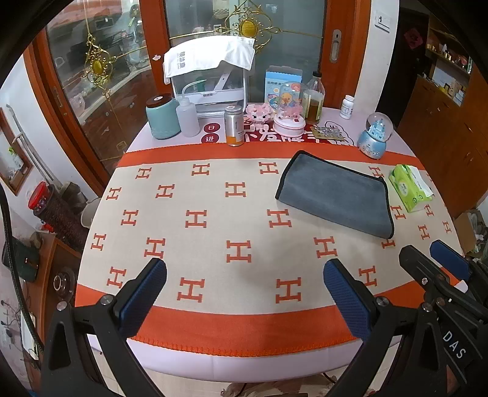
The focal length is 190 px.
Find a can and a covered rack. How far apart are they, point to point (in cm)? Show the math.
Can: pixel (234, 130), depth ≈ 48.1 cm
Covered rack: pixel (210, 79), depth ≈ 50.6 cm
Offset across the image ≈ 22.2 cm
Depth offset = 50.6 − 48.1 = 2.5 cm
Total distance = √(offset across the image² + depth offset²) = √(22.2² + 2.5²) = 22.3 cm
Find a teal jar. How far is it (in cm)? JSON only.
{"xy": [162, 118], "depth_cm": 49.9}
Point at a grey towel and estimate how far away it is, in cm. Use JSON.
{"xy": [335, 195], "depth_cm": 40.3}
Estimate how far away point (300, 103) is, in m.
0.506
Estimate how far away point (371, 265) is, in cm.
31.2
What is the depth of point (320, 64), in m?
0.560
